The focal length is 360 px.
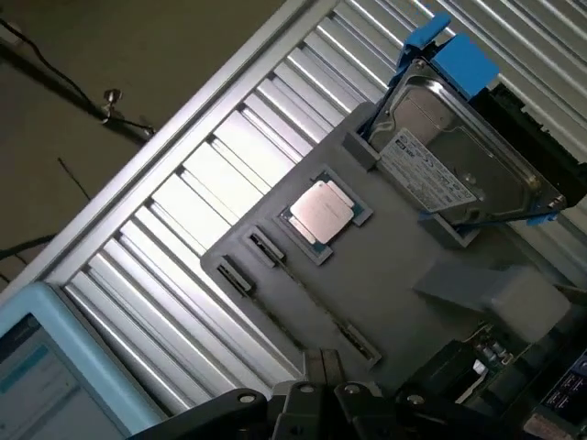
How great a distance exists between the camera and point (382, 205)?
31.0 cm

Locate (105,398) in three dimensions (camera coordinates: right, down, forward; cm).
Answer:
(-14.6, 13.6, 27.9)

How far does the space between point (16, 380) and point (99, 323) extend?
0.069 metres

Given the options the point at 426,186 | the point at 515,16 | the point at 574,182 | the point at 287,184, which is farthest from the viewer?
the point at 515,16

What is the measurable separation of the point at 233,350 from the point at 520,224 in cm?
27.8

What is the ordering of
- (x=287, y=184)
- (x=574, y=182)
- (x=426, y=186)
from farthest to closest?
(x=287, y=184)
(x=426, y=186)
(x=574, y=182)

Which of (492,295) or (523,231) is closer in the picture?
(492,295)

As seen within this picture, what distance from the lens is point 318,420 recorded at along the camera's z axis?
0.089 metres

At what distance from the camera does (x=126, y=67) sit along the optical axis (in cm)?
111.0

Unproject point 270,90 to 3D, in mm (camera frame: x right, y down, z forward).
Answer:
(-21, -123, 329)

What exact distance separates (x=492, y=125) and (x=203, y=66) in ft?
3.592

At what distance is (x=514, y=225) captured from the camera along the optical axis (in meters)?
0.319

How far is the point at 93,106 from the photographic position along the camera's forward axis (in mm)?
1117

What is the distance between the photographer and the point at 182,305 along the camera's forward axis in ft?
1.039

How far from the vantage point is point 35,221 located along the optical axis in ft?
3.681

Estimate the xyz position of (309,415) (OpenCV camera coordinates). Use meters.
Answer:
(0.004, 0.049, 0.091)

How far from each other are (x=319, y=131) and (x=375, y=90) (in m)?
0.063

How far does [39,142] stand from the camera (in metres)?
1.129

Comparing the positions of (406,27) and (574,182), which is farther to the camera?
(406,27)

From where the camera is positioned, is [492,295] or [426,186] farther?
[426,186]

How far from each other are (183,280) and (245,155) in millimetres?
124

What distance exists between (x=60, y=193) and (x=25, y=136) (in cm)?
22.2

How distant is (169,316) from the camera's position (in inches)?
12.49
